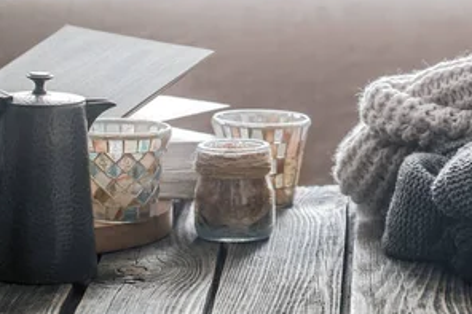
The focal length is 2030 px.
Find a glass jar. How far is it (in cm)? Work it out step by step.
Pixel: (233, 190)
Edges: (233, 139), (235, 241)
Size in the image = √((235 − 233)² + (241 − 139)²) = 102 px
True size ≈ 9.2 cm
Distance from the camera = focal length × true size / size in the image = 2030 × 9.2 / 102 = 183.1 cm
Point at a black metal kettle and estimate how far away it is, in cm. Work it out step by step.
Pixel: (31, 184)
Edges: (29, 74), (43, 282)
Size in the image = √((43 − 29)² + (282 − 74)²) = 208 px
True size ≈ 17.7 cm
Distance from the camera = focal length × true size / size in the image = 2030 × 17.7 / 208 = 172.7 cm
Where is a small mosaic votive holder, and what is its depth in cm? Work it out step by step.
Pixel: (125, 168)
Edges: (118, 220), (133, 120)
Size in the image = √((133 − 118)² + (220 − 120)²) = 101 px
True size ≈ 9.3 cm
Distance from the camera = focal length × true size / size in the image = 2030 × 9.3 / 101 = 186.9 cm
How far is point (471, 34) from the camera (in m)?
2.928
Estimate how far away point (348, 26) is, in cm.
290.0
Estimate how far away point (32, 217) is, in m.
1.711
